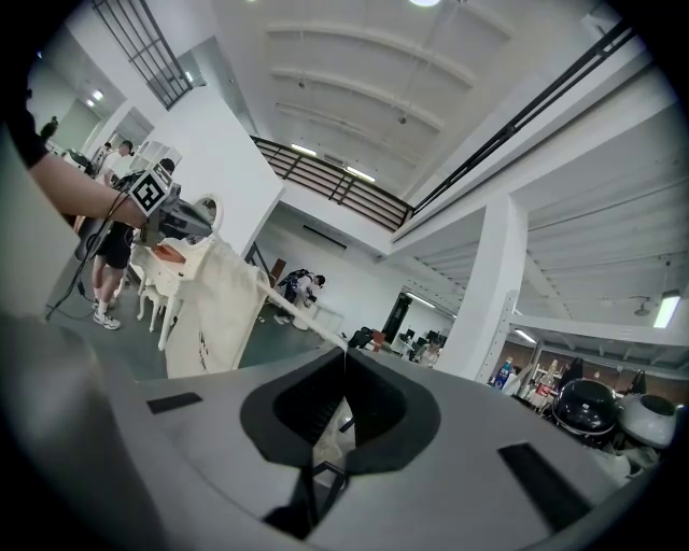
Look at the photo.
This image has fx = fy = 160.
Q: What depth does the camera see the surface at (417, 258) at? Give it in meters. Roughly is fine. Number only.
A: 3.3
Q: How distant is the surface at (417, 258) from the surface at (415, 292)? Give it in meters. Roughly is fine. Number only.
A: 1.9
Q: how far is it the surface at (355, 337) to the surface at (329, 322)
Give it in meters. Roughly is fine. Number only.
A: 0.9
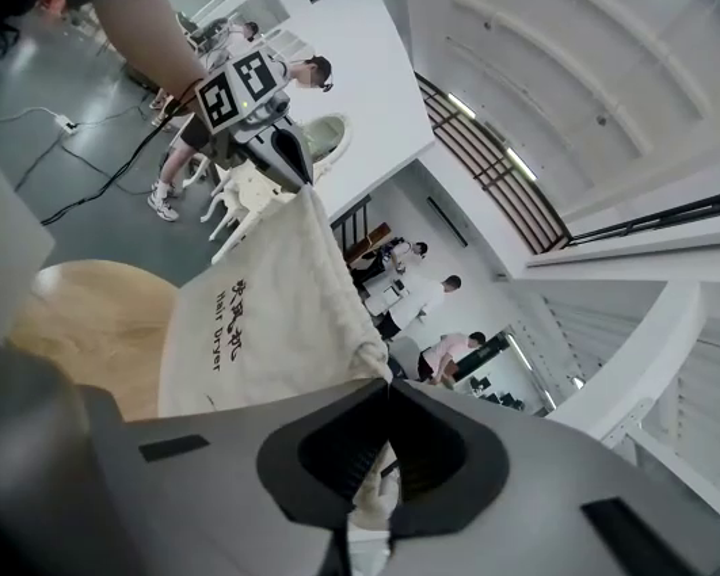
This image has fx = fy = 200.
Q: What depth does the camera see the surface at (463, 306) at? Give it in meters. Roughly is fine. Number only.
A: 3.8
Q: How distant is the surface at (232, 126) from the surface at (515, 191)? Give it in meters. Roughly is fine. Number only.
A: 3.7
Q: how far is it the surface at (221, 191) to the surface at (463, 306)
Give it in meters. Roughly is fine. Number only.
A: 4.3
